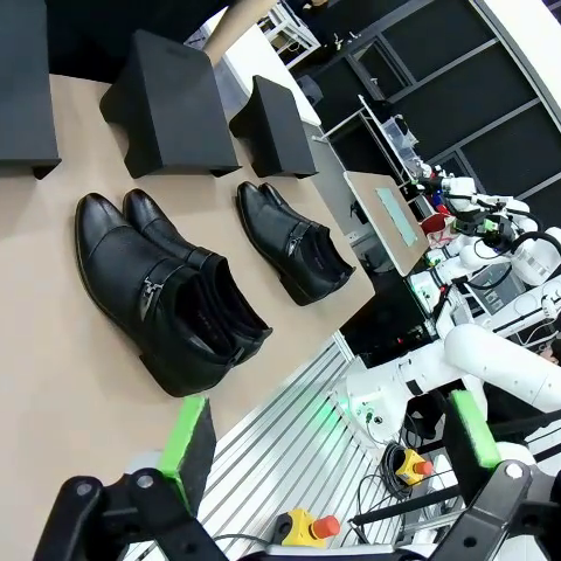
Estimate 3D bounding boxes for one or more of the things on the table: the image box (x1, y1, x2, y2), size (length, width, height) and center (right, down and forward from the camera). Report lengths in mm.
black leather shoe: [75, 193, 235, 397], [257, 60, 96], [-156, 9, 454] mm

